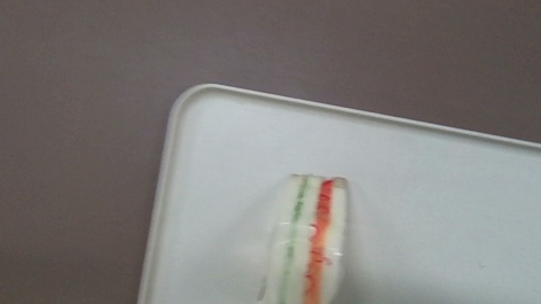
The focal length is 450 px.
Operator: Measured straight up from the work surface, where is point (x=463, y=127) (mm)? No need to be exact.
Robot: 0
